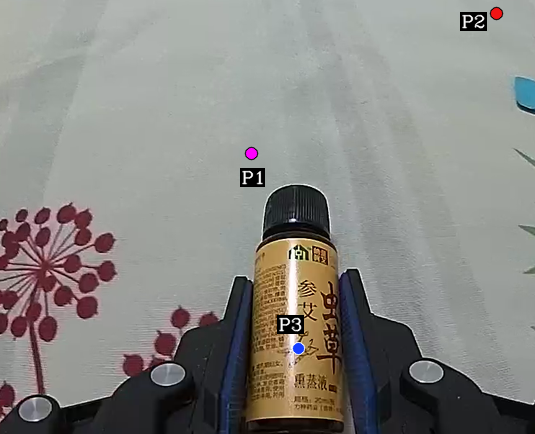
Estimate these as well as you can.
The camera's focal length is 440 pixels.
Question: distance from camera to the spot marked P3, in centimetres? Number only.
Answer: 10

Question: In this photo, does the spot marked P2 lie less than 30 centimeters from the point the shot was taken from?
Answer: yes

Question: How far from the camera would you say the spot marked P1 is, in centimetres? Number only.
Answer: 16

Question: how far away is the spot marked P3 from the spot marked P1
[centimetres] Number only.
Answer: 9

